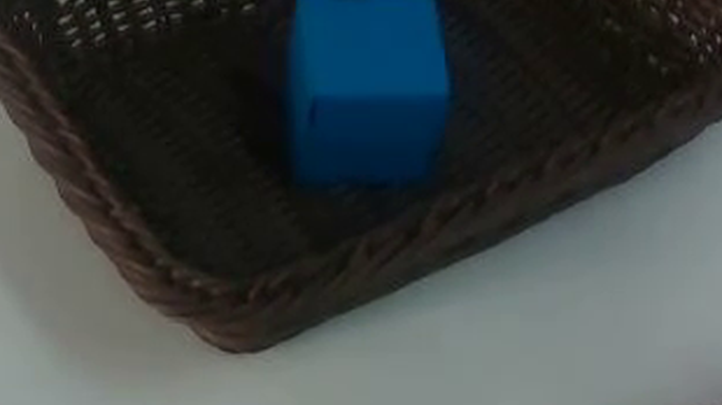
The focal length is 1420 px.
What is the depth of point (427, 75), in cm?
49.4
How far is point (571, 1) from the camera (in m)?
0.599
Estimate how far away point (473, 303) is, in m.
0.526
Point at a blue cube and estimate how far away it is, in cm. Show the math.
Pixel: (369, 70)
Opposite edges: (289, 88), (448, 88)
Size in the image = 448 − 289 = 159 px
Physical size ≈ 5.5 cm
Depth = focal length × physical size / size in the image = 1420 × 5.5 / 159 = 49.1 cm
